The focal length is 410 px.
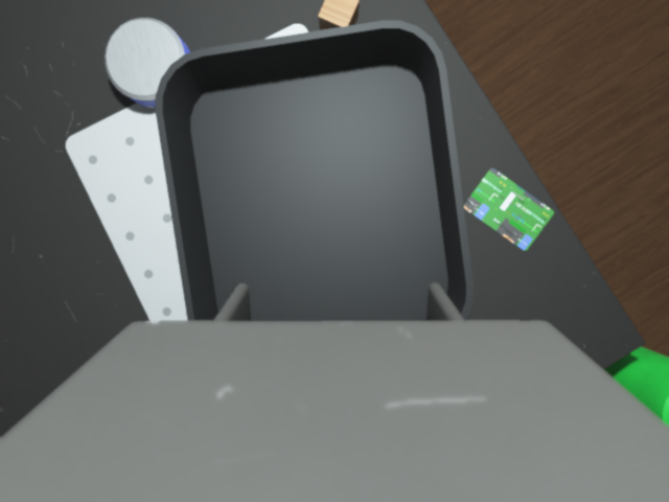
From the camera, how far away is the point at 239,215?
0.464 meters

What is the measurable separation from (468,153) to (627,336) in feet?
0.888

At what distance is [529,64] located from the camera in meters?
1.075

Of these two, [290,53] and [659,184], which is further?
[659,184]

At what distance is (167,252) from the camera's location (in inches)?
18.56

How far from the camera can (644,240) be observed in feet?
3.565

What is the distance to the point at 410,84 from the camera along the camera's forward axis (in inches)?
17.80

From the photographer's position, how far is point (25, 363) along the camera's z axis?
483 millimetres

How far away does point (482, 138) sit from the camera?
17.94 inches

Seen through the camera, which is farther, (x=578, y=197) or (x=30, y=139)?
(x=578, y=197)

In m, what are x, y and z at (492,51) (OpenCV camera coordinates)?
(0.413, -0.519, 1.076)

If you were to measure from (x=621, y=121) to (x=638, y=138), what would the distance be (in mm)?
62

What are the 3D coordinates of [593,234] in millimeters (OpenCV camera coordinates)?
(683, -43, 1090)

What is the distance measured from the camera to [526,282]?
46.1 centimetres

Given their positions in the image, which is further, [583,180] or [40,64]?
[583,180]

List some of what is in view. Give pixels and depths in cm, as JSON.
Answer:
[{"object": "bin", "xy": [316, 176], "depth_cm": 46.0}, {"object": "block", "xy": [338, 14], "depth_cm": 42.3}, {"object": "card", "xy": [508, 209], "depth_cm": 45.8}, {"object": "can", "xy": [141, 58], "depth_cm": 42.8}]

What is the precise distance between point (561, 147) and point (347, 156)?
0.869m

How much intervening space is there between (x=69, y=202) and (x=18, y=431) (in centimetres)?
50.3
